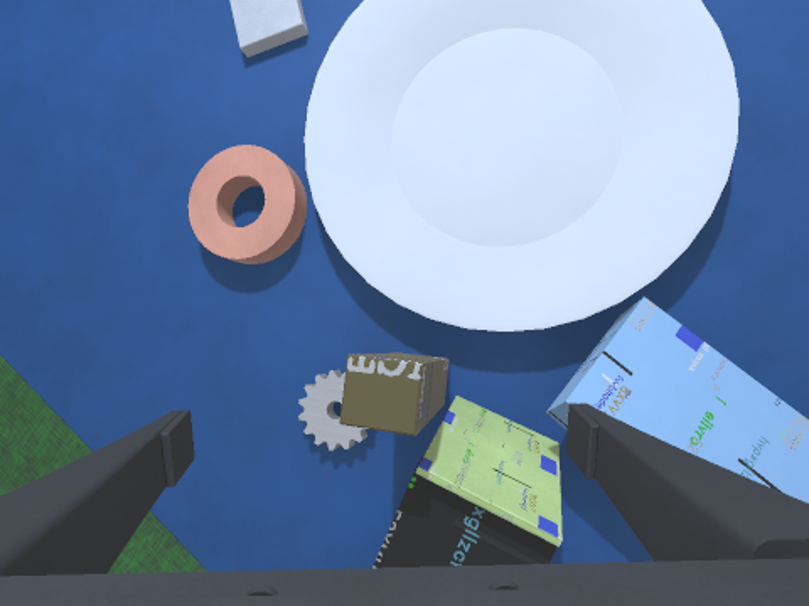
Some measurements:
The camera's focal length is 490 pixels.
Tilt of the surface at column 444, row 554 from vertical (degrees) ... 90
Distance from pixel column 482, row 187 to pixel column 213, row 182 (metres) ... 0.162
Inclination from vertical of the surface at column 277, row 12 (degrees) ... 90
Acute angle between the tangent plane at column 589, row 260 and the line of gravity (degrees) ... 68
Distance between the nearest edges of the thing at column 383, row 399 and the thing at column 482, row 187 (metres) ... 0.018
